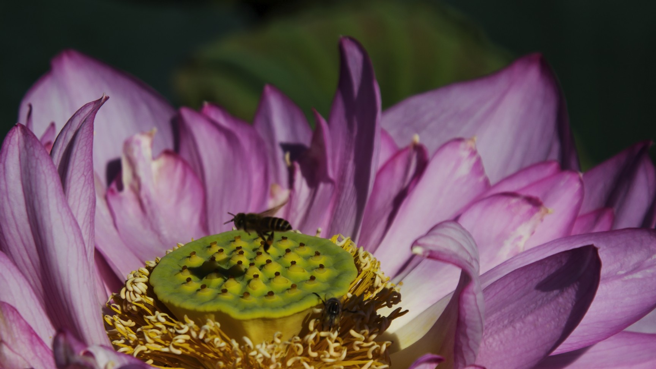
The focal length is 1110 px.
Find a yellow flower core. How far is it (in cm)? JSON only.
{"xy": [266, 358], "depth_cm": 18.4}
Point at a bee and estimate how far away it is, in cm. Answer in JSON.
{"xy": [261, 224], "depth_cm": 19.6}
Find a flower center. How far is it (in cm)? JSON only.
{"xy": [259, 316], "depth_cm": 18.3}
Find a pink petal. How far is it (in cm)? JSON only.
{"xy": [45, 234], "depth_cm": 17.3}
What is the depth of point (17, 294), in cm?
17.4
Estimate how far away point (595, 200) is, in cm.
21.9
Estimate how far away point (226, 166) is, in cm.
22.8
